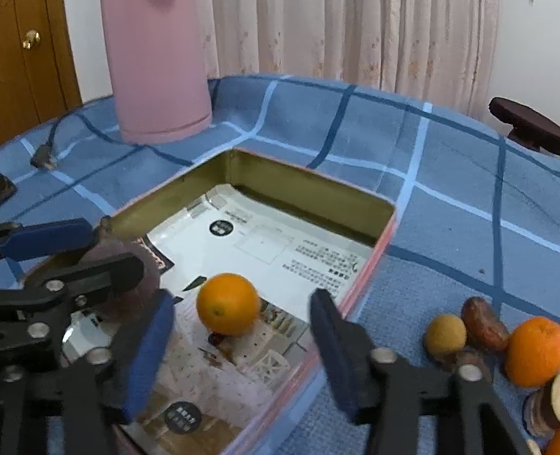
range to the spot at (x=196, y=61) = 13.5 inches
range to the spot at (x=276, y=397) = 3.9 inches
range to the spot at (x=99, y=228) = 6.3 inches
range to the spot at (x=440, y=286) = 7.7 inches
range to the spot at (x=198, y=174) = 9.1 inches
